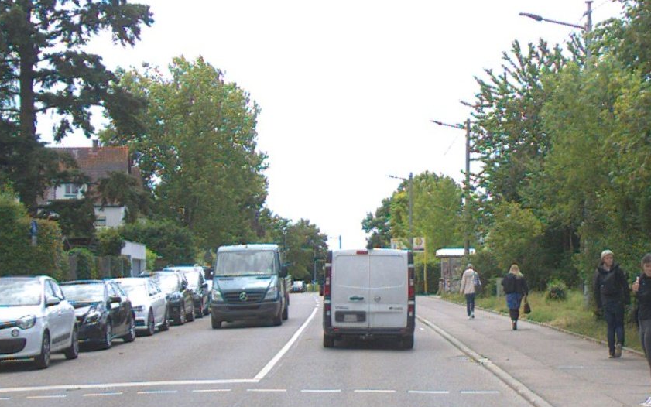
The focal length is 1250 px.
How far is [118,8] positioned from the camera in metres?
55.7

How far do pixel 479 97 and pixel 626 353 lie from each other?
43.3 meters

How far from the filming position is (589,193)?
103ft

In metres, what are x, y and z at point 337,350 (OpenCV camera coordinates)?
(0.22, 2.70, 24.10)

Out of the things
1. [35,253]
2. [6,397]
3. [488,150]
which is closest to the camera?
[6,397]

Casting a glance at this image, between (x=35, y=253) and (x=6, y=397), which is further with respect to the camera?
(x=35, y=253)

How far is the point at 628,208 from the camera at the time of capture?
27.1 m

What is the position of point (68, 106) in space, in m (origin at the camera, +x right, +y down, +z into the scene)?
(-11.04, -3.98, 55.28)

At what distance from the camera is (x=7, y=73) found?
54.8 meters

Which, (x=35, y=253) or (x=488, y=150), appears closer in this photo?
(x=35, y=253)

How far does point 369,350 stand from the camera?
2436cm

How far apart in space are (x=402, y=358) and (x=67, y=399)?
25.5 ft

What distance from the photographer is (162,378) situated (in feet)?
60.8

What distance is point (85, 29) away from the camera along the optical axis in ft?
179

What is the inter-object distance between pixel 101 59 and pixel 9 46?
383 cm

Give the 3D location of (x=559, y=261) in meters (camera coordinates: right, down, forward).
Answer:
(11.18, 2.62, 59.03)

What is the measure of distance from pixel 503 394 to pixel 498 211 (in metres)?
37.9

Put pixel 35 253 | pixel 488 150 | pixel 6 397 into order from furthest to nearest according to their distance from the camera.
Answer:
pixel 488 150, pixel 35 253, pixel 6 397

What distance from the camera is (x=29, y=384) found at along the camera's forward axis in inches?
740

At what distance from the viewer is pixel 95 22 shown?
53703mm

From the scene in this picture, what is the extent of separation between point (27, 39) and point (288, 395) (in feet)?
127

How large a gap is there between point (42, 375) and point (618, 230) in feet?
46.0
